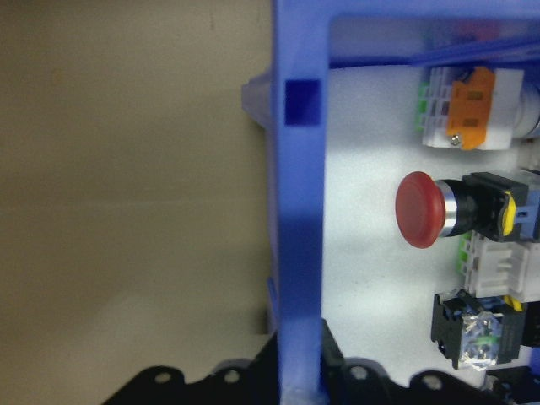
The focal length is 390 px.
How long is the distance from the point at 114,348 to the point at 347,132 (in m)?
0.222

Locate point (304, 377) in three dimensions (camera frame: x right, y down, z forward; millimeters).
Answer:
(9, 52, 115)

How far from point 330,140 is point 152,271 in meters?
0.148

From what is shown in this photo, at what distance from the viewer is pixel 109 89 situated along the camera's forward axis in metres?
0.237

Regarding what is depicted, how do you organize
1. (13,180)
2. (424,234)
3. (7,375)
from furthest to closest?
(7,375), (13,180), (424,234)

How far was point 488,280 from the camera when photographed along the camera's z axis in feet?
0.753

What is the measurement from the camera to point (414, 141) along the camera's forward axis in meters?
0.234

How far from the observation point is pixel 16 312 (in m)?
0.270

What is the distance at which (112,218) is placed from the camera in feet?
0.843

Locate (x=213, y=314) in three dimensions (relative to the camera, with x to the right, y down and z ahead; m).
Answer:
(-0.042, 0.080, 0.277)

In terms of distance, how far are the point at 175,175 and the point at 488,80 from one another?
0.187 metres

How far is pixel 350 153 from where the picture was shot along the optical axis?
0.234m

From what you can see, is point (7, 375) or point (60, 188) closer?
point (60, 188)

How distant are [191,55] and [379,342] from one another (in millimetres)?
227

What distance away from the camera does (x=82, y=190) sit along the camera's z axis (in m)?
0.251

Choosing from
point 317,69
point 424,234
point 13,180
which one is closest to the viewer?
point 317,69

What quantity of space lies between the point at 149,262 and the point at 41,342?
0.100m

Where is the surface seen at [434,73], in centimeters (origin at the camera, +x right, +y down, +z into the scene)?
(8.8, -7.0, 21.3)

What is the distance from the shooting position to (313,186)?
10.1cm

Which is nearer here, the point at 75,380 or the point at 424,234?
the point at 424,234

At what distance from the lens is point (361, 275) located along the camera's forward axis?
0.840 ft

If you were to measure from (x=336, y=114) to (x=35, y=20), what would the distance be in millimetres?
184

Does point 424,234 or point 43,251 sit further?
point 43,251
